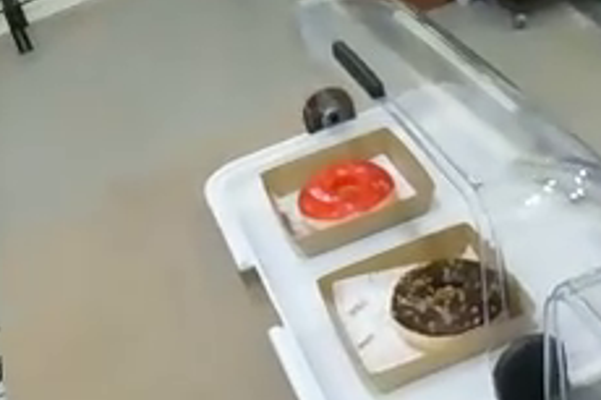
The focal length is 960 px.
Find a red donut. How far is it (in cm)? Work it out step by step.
Location: (348, 189)
Edges: (298, 201), (389, 179)
Size in pixels = sqrt((389 - 298)^2 + (201 - 179)^2) = 94 px
True size ≈ 8.7 cm
Distance = focal length * true size / size in pixels = 960 * 8.7 / 94 = 88.9 cm
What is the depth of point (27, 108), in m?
3.166
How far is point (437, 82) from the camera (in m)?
0.705
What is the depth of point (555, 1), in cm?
298.2
